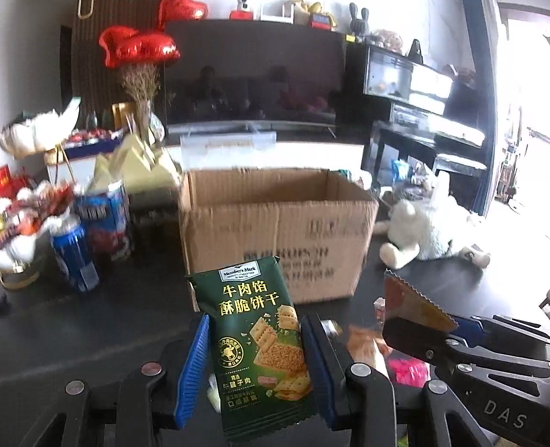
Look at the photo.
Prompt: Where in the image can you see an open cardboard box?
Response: (x=276, y=227)

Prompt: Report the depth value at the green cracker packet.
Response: approx. 10.7 cm

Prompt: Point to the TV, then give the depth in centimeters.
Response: (x=254, y=75), 150.7 cm

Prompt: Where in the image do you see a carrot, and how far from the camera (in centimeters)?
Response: not in view

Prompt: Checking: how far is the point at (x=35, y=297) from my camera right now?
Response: approx. 29.8 cm

